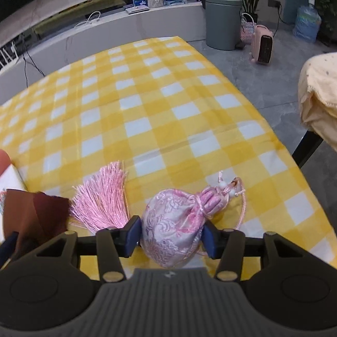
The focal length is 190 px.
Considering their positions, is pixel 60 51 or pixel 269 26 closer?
pixel 60 51

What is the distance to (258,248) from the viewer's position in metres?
0.080

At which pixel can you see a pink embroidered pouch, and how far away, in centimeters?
[171, 225], 11.1 centimeters

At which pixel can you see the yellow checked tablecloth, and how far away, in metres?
[147,109], 0.234 metres

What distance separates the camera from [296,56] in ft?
3.312

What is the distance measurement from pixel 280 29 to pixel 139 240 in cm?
214.7

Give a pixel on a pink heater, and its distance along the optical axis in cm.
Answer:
(263, 43), 80.5 cm

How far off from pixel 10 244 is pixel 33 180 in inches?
3.58

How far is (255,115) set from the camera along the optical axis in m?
0.211

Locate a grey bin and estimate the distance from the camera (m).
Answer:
[219,23], 0.910 m

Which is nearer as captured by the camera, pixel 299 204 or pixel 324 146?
pixel 299 204

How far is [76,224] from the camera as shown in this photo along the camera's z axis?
16.6cm

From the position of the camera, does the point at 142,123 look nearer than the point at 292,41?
Yes

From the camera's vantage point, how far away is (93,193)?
18.1 centimetres

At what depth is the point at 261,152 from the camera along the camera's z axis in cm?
18.3

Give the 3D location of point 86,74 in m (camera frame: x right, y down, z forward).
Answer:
(-0.152, -0.175, 0.311)

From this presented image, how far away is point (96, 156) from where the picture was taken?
0.673 feet

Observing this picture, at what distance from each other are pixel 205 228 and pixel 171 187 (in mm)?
71

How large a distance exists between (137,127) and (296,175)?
18.1 cm

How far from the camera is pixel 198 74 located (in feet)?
0.872

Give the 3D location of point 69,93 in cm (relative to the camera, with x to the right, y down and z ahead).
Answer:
(-17.0, -13.1, 28.8)
